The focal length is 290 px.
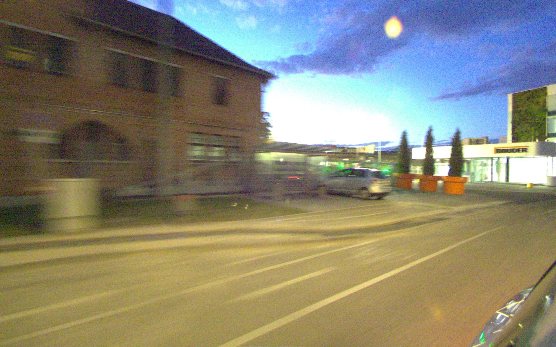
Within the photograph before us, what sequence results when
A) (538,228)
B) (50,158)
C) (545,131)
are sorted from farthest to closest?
(545,131)
(50,158)
(538,228)

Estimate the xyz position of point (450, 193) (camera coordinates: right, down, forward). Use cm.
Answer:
(1184, 154, 1931)

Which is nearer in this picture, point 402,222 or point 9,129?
point 402,222

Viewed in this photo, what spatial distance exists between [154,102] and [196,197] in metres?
4.65

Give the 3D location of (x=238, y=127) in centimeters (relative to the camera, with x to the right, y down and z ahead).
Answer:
(-203, -234, 1619)

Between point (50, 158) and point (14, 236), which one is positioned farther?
point (50, 158)

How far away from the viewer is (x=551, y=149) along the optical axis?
3304 cm

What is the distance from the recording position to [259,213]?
9264 mm

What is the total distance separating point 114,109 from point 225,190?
5.99 m

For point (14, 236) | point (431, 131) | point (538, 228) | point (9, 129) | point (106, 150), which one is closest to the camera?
point (14, 236)

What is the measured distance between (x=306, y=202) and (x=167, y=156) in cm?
684

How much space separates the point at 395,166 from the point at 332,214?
1896 centimetres

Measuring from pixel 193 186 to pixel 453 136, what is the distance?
18384 mm

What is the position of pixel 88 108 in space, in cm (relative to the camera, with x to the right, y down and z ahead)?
(-739, -238, 1145)

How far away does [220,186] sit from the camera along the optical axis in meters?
14.2

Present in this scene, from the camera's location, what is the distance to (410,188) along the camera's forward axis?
22.4 metres

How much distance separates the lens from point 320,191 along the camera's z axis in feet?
49.0

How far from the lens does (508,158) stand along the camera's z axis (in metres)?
38.4

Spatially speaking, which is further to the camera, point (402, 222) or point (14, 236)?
point (402, 222)

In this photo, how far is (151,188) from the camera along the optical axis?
12.1 m

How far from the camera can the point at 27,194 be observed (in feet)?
33.5

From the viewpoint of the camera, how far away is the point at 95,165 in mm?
11735

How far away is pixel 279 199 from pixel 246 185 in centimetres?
298
